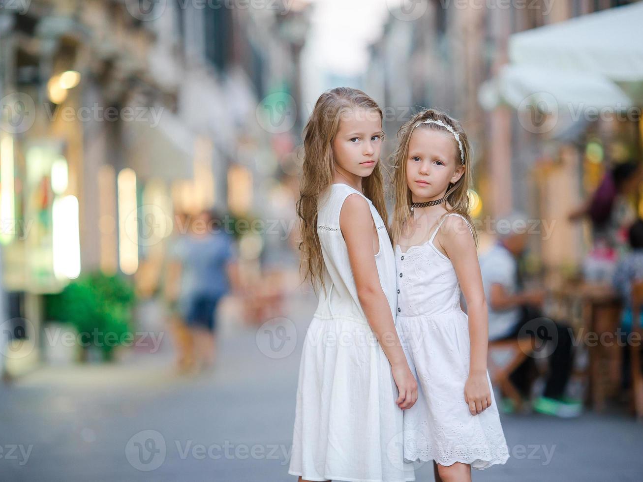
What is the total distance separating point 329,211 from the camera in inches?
242

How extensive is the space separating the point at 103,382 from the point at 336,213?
11.7 m

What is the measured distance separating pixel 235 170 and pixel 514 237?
45840 millimetres

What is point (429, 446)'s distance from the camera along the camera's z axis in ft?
19.8

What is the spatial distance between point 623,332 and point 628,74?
2.39 metres

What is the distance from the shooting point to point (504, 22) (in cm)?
4591

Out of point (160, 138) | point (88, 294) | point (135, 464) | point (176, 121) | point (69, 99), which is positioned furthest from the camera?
point (176, 121)

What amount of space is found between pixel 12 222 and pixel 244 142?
41.3 meters

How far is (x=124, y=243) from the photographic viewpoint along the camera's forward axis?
99.8 feet

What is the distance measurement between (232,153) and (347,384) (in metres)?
51.3

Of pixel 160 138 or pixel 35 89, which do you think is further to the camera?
pixel 160 138

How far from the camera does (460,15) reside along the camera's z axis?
63599 mm

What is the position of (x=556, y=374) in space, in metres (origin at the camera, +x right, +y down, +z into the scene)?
(1.79, 1.02, 12.77)

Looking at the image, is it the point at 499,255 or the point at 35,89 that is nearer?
the point at 499,255

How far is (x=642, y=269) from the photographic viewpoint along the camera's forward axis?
12344 mm

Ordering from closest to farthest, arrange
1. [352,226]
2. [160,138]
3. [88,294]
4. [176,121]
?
[352,226], [88,294], [160,138], [176,121]

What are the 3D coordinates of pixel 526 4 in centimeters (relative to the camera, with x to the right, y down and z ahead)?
(453, -522, 3697)

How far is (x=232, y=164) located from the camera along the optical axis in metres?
57.8

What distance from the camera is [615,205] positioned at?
14.4 meters

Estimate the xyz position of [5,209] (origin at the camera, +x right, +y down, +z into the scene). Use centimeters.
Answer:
(-378, -37, 1994)

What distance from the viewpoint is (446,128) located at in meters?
6.14

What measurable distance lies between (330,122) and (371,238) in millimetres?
458
